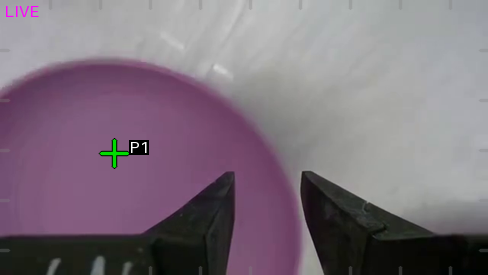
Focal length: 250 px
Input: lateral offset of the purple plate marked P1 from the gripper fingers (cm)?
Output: left 9.5
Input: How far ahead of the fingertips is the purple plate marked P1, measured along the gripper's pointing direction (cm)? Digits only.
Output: 5.0
